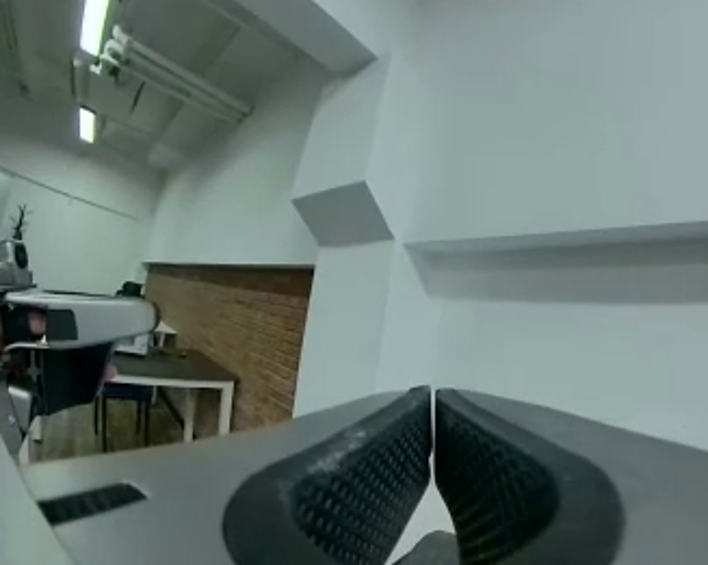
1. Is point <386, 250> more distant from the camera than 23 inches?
Yes.
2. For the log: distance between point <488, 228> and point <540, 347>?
358 millimetres.
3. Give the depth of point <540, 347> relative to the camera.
795 millimetres.
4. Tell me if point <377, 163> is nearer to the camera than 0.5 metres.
No.
